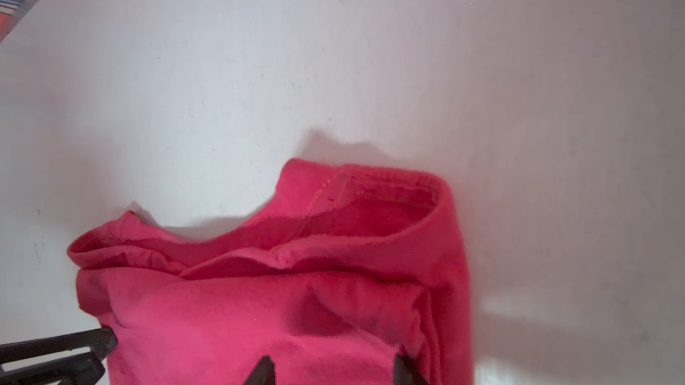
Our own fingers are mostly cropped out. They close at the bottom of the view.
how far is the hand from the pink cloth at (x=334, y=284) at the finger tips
0.028 metres
